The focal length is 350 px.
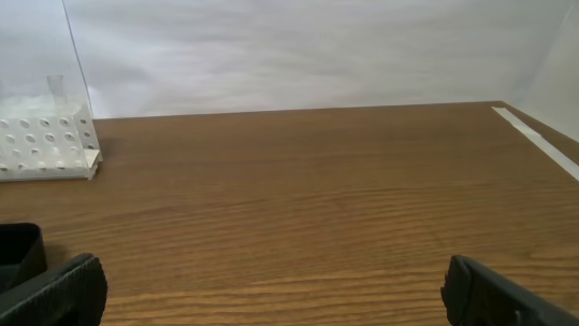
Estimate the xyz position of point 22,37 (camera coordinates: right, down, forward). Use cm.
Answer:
(-40.1, -18.9, 50.7)

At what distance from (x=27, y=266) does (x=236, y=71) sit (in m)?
0.428

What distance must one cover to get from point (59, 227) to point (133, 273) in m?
0.116

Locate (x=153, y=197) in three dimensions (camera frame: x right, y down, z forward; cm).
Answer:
(-16.3, 4.1, 41.2)

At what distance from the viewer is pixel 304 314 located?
28.6 centimetres

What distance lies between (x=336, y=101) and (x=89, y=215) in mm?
458

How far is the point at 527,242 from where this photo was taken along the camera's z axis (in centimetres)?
37.4

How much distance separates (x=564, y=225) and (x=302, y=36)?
443mm

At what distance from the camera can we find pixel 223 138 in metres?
0.546

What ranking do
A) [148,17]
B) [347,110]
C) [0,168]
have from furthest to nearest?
1. [347,110]
2. [148,17]
3. [0,168]

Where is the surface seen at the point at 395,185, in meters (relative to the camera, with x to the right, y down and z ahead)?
(0.135, 0.029, 0.453)

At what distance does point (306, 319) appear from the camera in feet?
0.925

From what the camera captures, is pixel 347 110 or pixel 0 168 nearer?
pixel 0 168

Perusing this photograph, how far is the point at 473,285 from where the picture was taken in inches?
3.38

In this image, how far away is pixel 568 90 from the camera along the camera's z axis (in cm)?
69.0

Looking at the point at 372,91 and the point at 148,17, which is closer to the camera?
the point at 148,17

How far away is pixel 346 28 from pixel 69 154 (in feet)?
1.516

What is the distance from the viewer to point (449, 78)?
690 mm

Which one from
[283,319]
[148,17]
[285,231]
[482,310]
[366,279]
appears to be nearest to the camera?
[482,310]

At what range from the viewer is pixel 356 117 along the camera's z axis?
2.081 feet

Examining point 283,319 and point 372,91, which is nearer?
point 283,319

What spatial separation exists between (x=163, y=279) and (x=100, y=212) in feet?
0.433

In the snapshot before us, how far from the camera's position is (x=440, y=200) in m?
0.430
